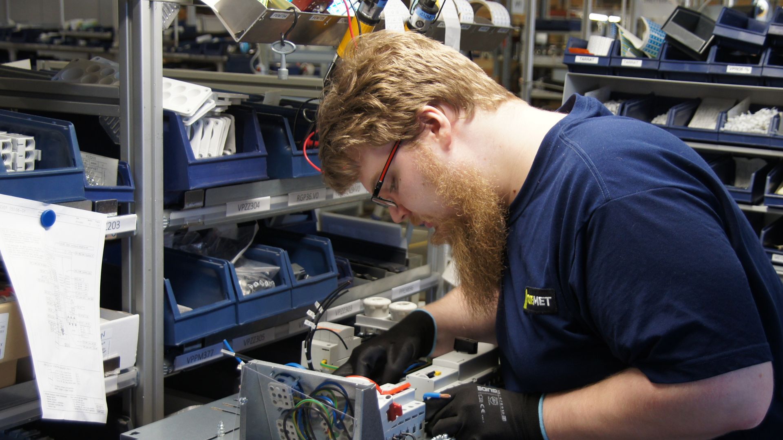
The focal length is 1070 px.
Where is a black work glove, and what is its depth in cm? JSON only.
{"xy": [393, 349], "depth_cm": 207.2}
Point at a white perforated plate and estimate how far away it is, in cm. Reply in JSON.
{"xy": [88, 73], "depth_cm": 233.3}
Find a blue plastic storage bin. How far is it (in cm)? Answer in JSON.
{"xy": [211, 167], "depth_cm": 216.1}
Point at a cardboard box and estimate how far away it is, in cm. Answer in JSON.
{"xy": [119, 336], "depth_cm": 203.9}
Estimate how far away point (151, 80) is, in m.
2.027
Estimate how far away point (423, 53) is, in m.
1.853
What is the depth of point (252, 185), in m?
2.303
